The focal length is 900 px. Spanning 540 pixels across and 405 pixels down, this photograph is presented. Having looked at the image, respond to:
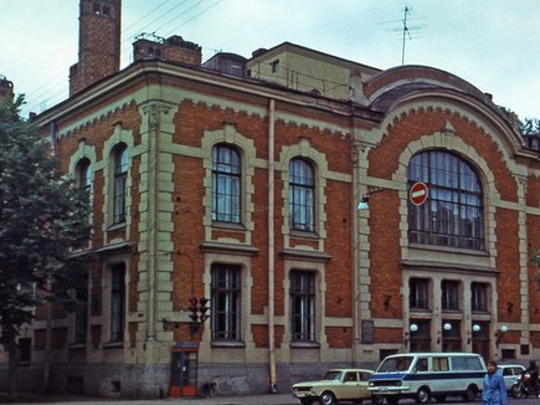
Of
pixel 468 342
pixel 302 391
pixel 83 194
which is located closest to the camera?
pixel 302 391

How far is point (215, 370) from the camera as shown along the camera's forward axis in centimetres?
3335

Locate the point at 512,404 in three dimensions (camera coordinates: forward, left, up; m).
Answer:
(29.90, -8.05, -6.71)

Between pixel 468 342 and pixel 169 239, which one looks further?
pixel 468 342

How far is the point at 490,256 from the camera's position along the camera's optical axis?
4374cm

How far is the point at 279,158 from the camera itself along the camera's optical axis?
121 ft

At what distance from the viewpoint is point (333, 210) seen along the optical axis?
1502 inches

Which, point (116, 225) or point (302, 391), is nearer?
point (302, 391)

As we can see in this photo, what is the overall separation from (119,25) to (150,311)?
1685 cm

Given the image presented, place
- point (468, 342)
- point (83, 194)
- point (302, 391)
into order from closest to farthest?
point (302, 391), point (83, 194), point (468, 342)

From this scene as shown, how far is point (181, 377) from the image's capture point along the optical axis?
105 feet

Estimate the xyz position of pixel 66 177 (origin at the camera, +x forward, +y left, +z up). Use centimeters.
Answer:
(3510, 787, 98)

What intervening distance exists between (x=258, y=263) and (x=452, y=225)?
11854 millimetres

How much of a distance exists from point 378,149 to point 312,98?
4.16 metres

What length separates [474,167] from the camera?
4399 centimetres

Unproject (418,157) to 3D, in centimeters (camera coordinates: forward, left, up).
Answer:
(4202, -695, 211)

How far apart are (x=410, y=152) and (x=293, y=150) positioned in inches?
264

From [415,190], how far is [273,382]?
10.3 m

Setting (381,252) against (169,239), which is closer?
(169,239)

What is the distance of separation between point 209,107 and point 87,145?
6447 mm

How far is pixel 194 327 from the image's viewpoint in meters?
32.0

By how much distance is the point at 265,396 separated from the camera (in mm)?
33092

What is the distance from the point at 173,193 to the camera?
110 feet
